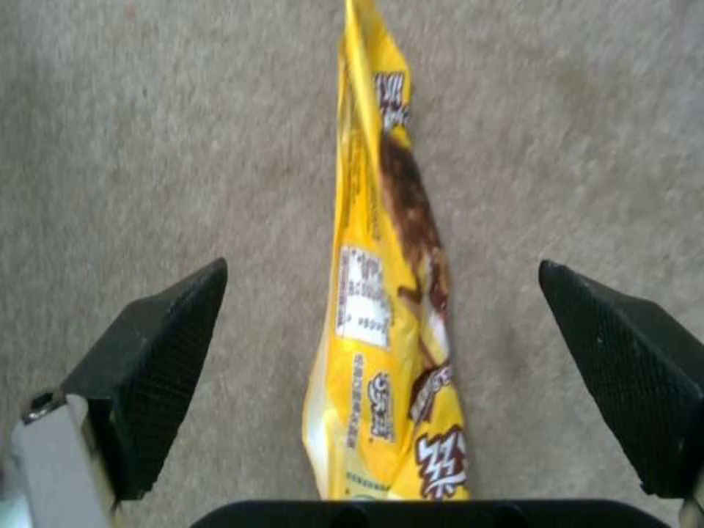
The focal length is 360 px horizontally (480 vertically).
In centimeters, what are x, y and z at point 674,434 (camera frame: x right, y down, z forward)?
(6.5, 2.7, 7.3)

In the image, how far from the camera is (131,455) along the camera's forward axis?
73 mm

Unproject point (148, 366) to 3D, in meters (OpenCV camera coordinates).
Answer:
(-0.046, 0.018, 0.078)

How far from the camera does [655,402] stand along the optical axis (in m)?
0.077

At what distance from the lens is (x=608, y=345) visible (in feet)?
0.297

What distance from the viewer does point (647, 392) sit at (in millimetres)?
79

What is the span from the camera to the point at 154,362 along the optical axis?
0.080 metres

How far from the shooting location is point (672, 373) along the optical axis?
2.88 inches

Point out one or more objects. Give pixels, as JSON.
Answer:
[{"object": "yellow snack bag", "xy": [389, 309]}, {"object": "carpet", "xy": [147, 109]}]

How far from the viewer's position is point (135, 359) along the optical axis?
0.076 meters

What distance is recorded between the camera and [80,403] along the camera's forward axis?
0.067 meters
